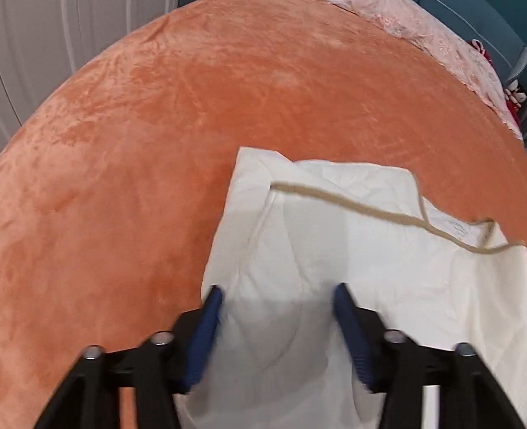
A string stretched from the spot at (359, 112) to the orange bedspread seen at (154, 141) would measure 29.4 cm.
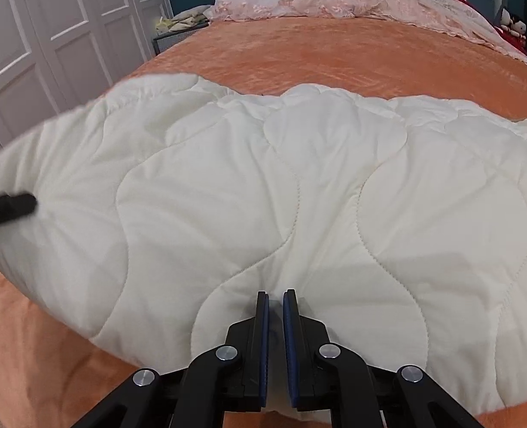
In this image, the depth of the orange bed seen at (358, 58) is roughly 45.2 cm.
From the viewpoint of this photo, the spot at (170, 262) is 13.1 cm away.
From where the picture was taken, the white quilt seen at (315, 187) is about 14.7 cm away.
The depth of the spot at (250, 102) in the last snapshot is 22.3 cm.
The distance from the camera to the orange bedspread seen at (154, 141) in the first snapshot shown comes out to 22.4 cm.
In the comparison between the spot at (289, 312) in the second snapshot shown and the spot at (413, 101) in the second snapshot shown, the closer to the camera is the spot at (289, 312) in the second snapshot shown.
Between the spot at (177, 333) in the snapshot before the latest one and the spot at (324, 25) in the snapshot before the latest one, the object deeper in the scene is the spot at (324, 25) in the snapshot before the latest one.
